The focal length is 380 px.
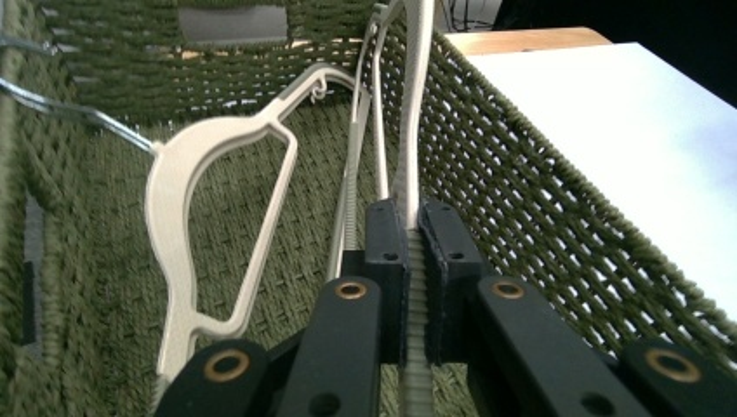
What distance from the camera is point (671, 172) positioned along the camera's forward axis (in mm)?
447

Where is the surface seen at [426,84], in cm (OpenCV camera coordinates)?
(4.8, -9.9, 30.0)

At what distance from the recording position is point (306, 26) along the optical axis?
1.046ft

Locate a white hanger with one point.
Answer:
[416,105]

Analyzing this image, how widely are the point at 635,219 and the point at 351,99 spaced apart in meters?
0.311

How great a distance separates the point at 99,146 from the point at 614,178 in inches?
19.64

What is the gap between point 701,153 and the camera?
19.44 inches

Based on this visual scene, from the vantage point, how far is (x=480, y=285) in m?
0.075

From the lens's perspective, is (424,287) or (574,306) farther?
(574,306)

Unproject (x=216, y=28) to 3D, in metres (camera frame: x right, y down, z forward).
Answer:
(-0.116, -0.139, 0.289)

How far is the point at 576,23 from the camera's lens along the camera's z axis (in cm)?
134.7

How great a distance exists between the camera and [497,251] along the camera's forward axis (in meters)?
0.273

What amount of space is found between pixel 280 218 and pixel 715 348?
25.5cm

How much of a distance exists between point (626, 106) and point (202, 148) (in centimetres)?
57.5

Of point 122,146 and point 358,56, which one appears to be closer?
point 122,146

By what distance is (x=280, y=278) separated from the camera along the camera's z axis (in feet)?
0.835

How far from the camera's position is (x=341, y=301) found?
70mm

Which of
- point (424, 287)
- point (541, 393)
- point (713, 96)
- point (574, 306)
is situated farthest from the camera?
point (713, 96)
